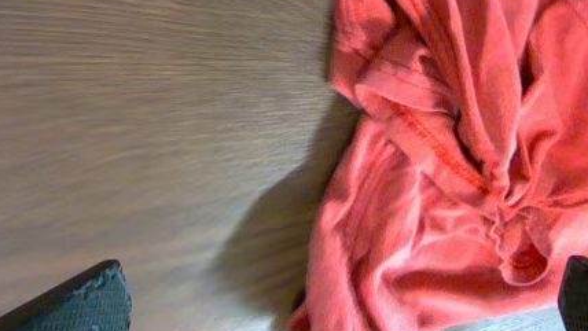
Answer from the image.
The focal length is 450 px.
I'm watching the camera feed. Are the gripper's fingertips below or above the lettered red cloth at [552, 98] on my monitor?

Below

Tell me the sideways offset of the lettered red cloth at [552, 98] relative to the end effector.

Right: 0.104m

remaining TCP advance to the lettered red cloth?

~0.135m

